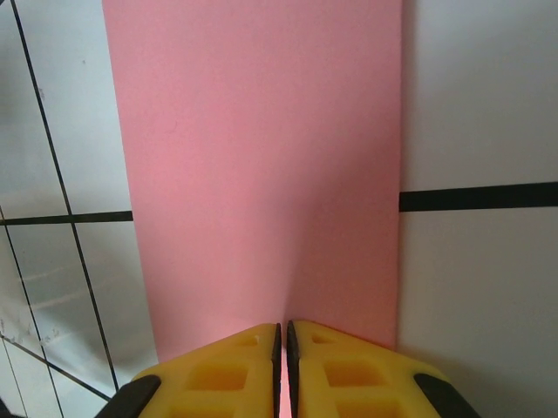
What's the z-distance of the tiled table at <479, 104> from the camera?
(1) 2.2 in (2) 0.5 in (3) 0.8 in (4) 1.4 in
Answer: 1
depth from camera for the surface at <181, 359>
(1) 4.3 in (2) 2.8 in (3) 6.7 in
Answer: 2
how far the surface at <177, 250> from the tiled table at <479, 104>
(1) 3.7 in (2) 2.5 in
Answer: 1
Checking: how far is the surface at <173, 295> from the surface at <535, 386>?
(1) 6.5 in (2) 2.6 in (3) 4.1 in (4) 1.6 in
Answer: 3
